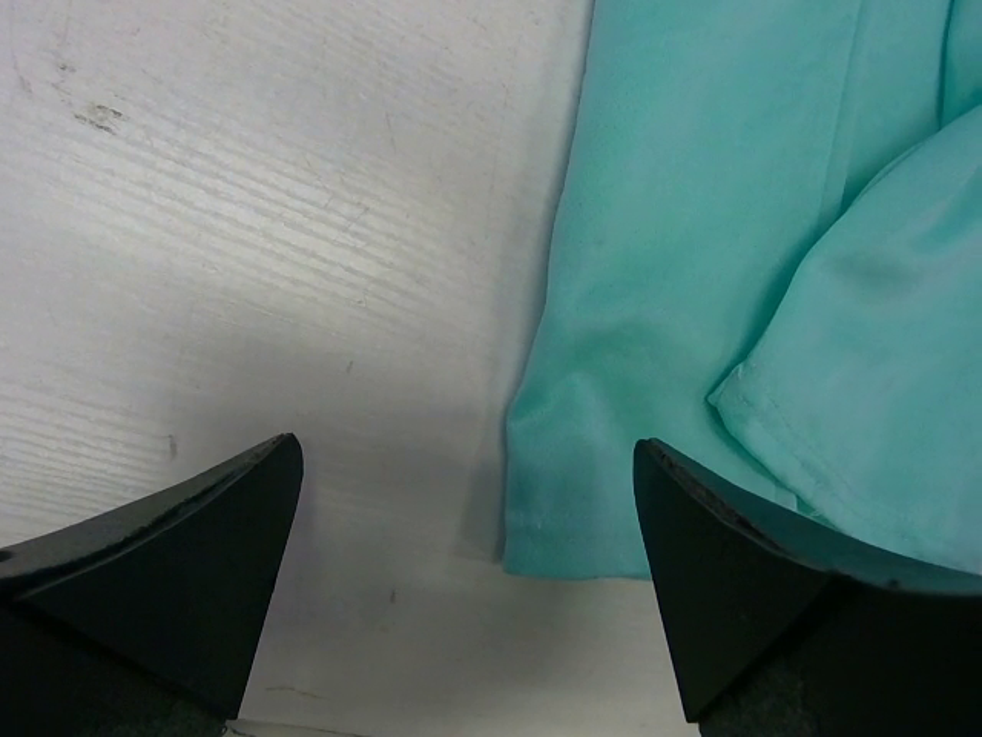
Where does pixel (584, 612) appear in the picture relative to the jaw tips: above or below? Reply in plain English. Pixel (584, 612) appears below the jaw tips in the picture.
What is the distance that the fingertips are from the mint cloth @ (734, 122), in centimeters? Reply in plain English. 13.6 centimeters, roughly.
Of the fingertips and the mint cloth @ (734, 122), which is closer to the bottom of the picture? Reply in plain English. The fingertips are closer to the bottom edge than the mint cloth @ (734, 122).
